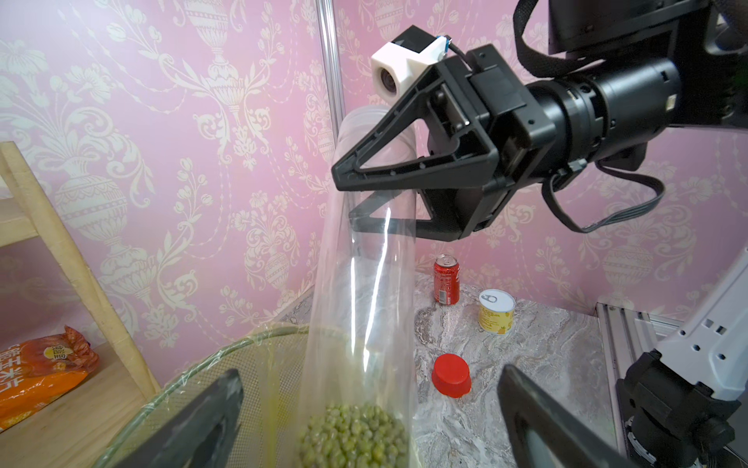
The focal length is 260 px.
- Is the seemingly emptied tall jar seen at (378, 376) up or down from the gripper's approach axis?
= down
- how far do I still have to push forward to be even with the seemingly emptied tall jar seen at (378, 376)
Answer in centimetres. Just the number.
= 1.5
